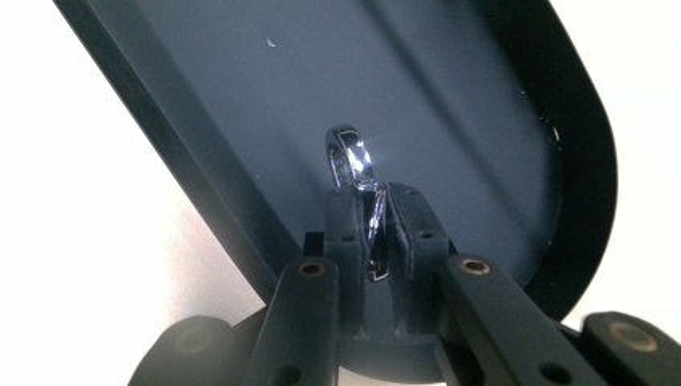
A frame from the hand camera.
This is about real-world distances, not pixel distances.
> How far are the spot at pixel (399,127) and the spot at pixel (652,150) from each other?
~5.1 inches
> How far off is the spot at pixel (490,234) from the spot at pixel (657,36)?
~5.0 inches
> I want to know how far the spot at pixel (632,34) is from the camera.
~6.7 inches
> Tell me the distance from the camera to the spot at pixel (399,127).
~6.4 inches
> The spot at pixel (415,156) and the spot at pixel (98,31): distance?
~5.9 inches
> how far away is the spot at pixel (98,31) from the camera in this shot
~5.9 inches
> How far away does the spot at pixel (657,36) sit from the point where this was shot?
~6.7 inches
